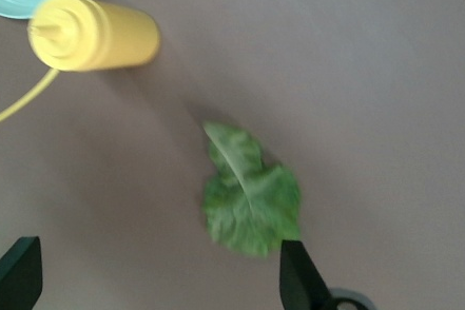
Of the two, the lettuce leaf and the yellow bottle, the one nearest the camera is the yellow bottle.
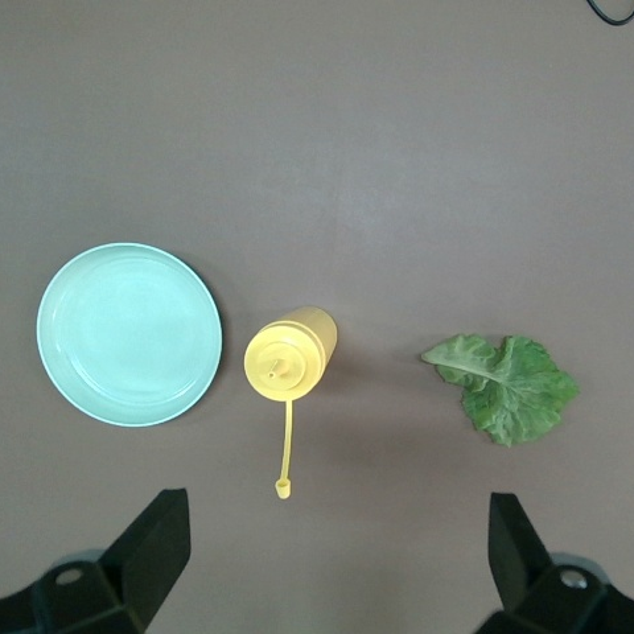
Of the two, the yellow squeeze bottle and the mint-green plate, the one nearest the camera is the yellow squeeze bottle.
